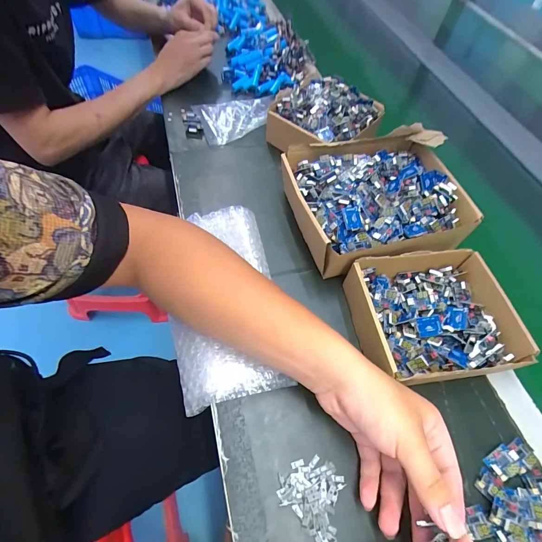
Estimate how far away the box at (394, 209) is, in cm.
44.1
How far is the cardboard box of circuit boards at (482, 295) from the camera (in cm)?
37.0
